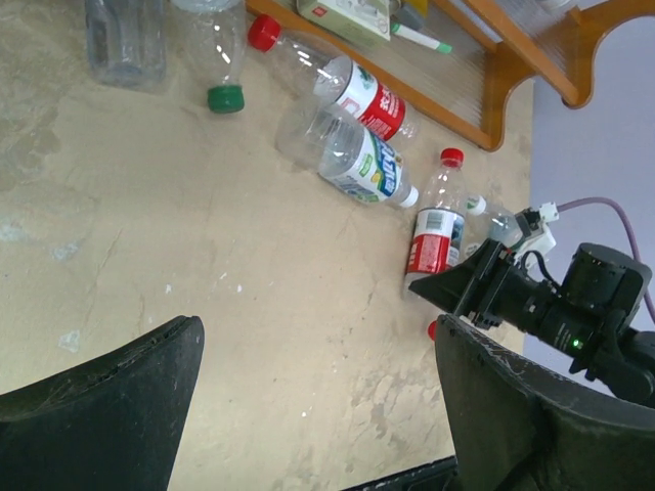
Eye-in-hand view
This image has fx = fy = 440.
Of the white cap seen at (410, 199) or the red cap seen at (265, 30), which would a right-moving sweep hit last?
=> the white cap
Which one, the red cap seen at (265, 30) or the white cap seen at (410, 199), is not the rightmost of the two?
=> the red cap
